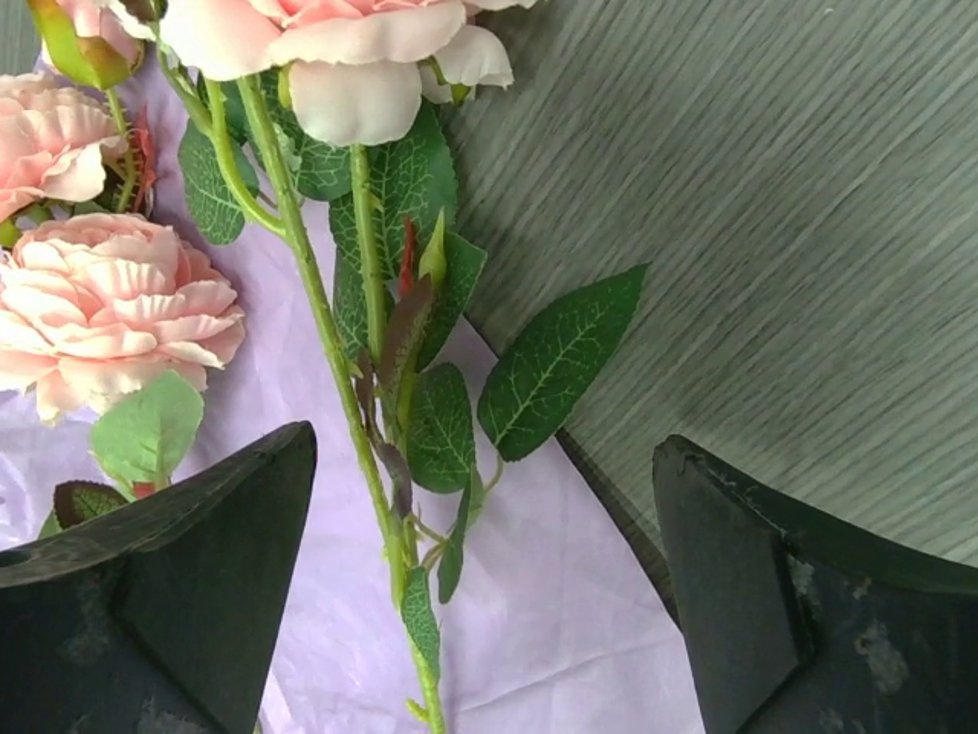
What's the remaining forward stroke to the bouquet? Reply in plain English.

Moving straight along its axis, the tool tip reaches the level of the bouquet after 3.3 cm.

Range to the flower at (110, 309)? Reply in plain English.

Relative to the camera, the flower at (110, 309) sits at a depth of 18.4 cm.

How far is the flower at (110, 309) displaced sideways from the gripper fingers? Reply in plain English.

To be in line with the flower at (110, 309), the fingertips should slide 10.5 cm to the left.

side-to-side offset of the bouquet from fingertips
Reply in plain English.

Centering the tool tip on the bouquet calls for a sideways translation of 3.0 cm to the left.

